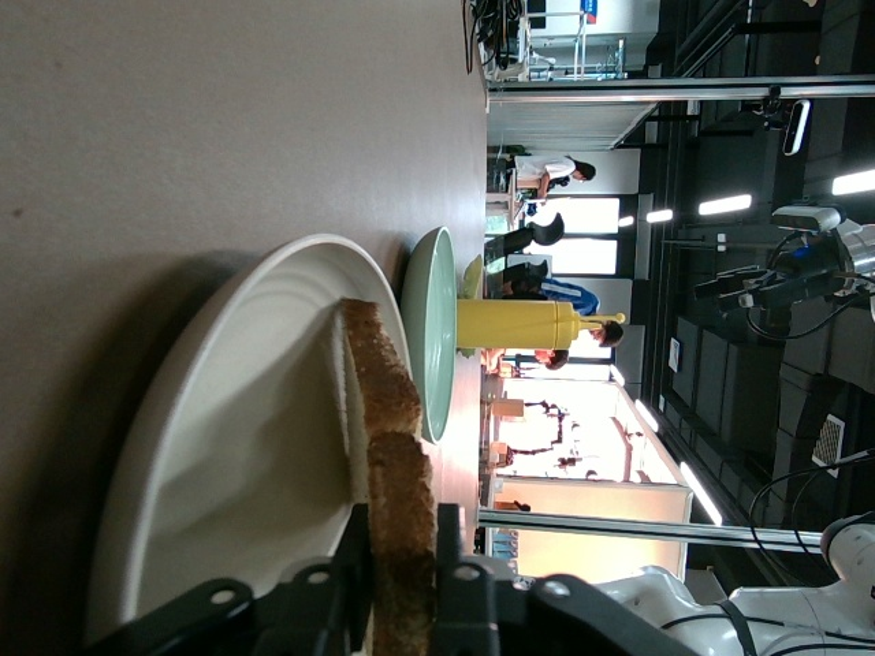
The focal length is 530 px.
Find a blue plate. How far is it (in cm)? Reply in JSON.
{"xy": [439, 361], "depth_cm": 57.7}
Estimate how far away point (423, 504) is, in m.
0.136
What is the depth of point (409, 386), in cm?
18.0
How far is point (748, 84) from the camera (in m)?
1.247
